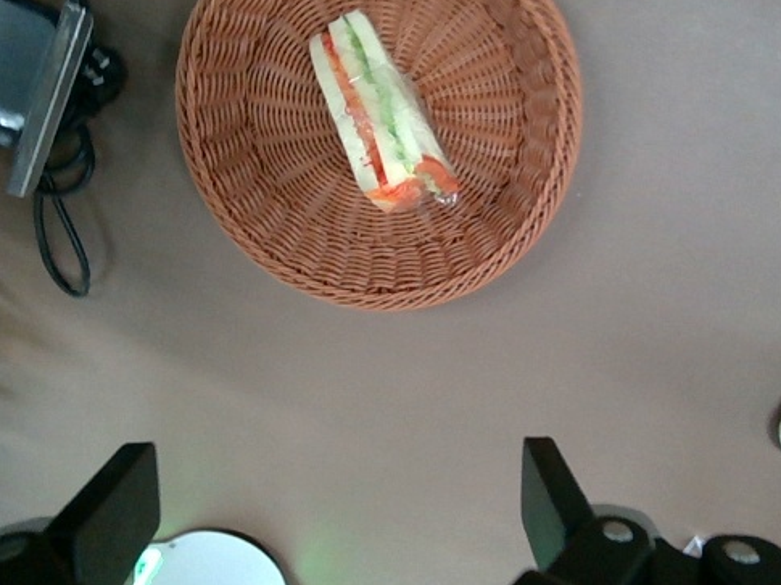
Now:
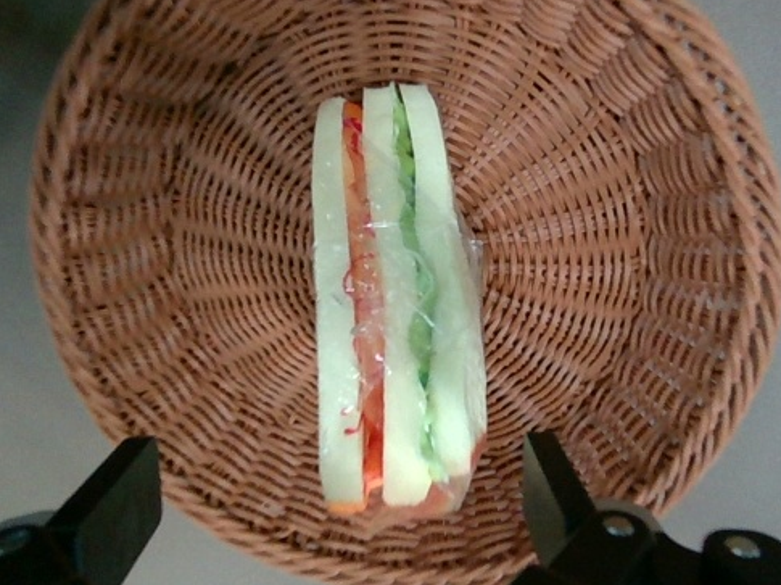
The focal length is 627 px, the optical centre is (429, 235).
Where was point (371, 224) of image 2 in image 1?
[350, 81]
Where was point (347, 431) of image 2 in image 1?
[364, 165]
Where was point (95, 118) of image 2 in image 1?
[200, 89]
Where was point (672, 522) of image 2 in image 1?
[600, 219]
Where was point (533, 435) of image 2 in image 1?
on the gripper
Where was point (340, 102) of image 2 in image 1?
[318, 35]
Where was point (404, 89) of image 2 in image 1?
[347, 15]
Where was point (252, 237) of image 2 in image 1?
[300, 133]
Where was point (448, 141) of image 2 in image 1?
[382, 37]
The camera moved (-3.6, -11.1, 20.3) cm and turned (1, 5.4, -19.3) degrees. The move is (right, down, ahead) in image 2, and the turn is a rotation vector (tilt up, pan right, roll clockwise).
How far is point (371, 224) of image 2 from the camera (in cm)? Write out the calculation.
Match in image 1: (350, 81)
Lens distortion: small
Corrected for the turn = (350, 81) rotated by (-1, -5.4, 19.3) degrees = (345, 63)
Disparity in y = 63 - 224 = -161 px
Pixels from centre = 63 - 235 = -172 px
Depth = (focal length * move down - pixels from centre * move ahead) / disparity = (627 * (-11.1) - (-172) * 20.3) / (-161) = (-6959.7 - (-3491.6)) / (-161) = -3468.1 / (-161) = 21.5 cm
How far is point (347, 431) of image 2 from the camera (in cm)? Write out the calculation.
Match in image 1: (364, 165)
Lens distortion: small
Corrected for the turn = (364, 165) rotated by (-1, -5.4, 19.3) degrees = (330, 147)
Disparity in y = 147 - 431 = -284 px
Pixels from centre = 147 - 235 = -88 px
Depth = (focal length * move down - pixels from centre * move ahead) / disparity = (627 * (-11.1) - (-88) * 20.3) / (-284) = (-6959.7 - (-1786.4)) / (-284) = -5173.3 / (-284) = 18.2 cm
